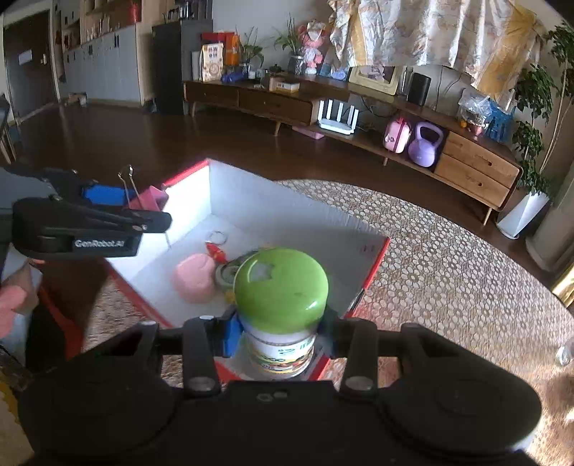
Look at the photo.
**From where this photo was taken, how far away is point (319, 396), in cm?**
Around 5.3cm

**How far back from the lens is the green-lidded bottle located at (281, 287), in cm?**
Around 9.9cm

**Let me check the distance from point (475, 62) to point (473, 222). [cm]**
Around 95.0cm

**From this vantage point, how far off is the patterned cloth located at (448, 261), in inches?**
Around 15.5in

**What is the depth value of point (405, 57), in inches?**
Around 43.9in

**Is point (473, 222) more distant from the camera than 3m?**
No

